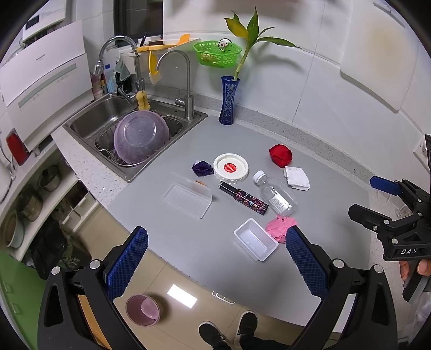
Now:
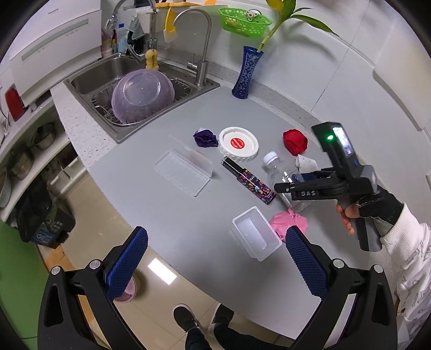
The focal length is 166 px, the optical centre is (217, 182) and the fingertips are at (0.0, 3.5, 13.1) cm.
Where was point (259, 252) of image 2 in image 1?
[260, 255]
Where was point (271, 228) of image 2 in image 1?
[267, 233]
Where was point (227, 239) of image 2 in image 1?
[232, 248]
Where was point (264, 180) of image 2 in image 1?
[256, 195]
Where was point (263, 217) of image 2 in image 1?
[259, 226]
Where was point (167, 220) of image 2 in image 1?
[180, 242]
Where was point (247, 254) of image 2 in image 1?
[250, 258]
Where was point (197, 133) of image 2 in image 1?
[195, 166]
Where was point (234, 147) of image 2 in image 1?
[228, 172]
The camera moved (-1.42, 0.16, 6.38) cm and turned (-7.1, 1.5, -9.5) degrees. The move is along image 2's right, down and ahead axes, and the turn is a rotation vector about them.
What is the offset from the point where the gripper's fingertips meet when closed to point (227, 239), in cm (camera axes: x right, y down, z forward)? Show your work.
In image 1: (232, 248)
Lens distortion: too large to triangulate
Depth ≈ 26.8 cm
Right of the camera ≈ 1.8 cm
Down from the camera ≈ 9.6 cm
Offset = (right, down, depth) - fingertips = (1.8, 9.6, 26.8) - (0.0, 3.5, 13.1) = (1.8, 6.1, 13.7) cm
Between the fingers? no
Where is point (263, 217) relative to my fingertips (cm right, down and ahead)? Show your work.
In image 1: (259, 226)
Lens distortion: small
With the camera's turn undone = (259, 226) rotated by (7.1, -1.5, 9.5) degrees = (247, 210)
Disparity in x = 247 - 263 = -16 px
Pixels from centre = 247 - 217 = 30 px
Depth = (focal length · move right - pixels from centre · move ahead) / disparity = (166 · (-1.42) - 30 · 6.38) / (-16) = (-235.72 - 191.4) / (-16) = -427.12 / (-16) = 26.7 cm
Right of the camera ≈ 7.7 cm
Down from the camera ≈ 5.9 cm
Offset = (right, down, depth) - fingertips = (7.7, 5.9, 26.7) - (0.0, 3.5, 13.1) = (7.7, 2.4, 13.6) cm
Between the fingers? no
